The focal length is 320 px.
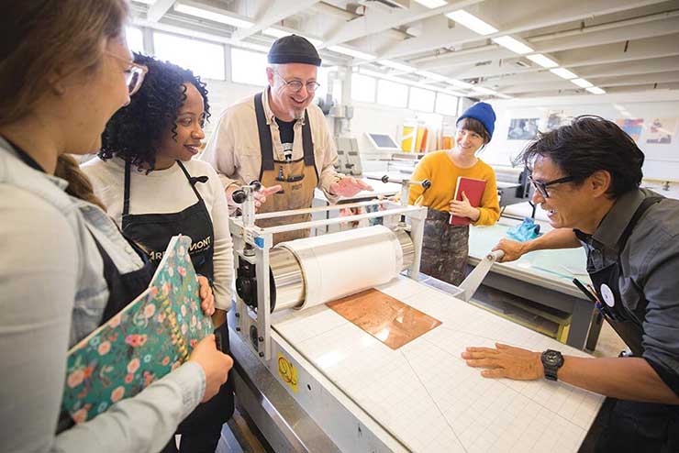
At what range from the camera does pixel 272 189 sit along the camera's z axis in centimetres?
117

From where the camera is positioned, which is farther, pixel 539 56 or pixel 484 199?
pixel 539 56

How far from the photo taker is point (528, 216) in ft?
11.0

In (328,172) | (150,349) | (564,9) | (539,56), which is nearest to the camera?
(150,349)

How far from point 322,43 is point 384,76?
8.41 ft

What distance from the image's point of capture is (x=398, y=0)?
2756 millimetres

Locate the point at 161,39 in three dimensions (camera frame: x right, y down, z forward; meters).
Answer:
(-2.14, -2.24, 3.89)

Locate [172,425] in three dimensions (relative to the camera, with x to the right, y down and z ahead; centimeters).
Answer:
(-26, 31, 50)

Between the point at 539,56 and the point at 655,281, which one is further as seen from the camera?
the point at 539,56

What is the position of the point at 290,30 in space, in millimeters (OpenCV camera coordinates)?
(-570, -2275, 3762)

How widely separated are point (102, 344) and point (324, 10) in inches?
144

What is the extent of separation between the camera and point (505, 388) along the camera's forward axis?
2.67 feet

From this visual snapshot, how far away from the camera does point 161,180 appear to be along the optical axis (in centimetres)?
100

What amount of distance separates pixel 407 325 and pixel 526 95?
346 inches

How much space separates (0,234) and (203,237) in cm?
75

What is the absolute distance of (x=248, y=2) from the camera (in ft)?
10.6

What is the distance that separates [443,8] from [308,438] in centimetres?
303

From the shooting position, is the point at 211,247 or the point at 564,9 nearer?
the point at 211,247

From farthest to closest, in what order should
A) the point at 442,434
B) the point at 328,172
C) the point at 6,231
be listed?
1. the point at 328,172
2. the point at 442,434
3. the point at 6,231

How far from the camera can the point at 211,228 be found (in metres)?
1.08

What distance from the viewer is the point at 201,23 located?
12.3 ft

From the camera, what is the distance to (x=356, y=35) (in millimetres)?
3568

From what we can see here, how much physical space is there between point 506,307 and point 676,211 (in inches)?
80.1
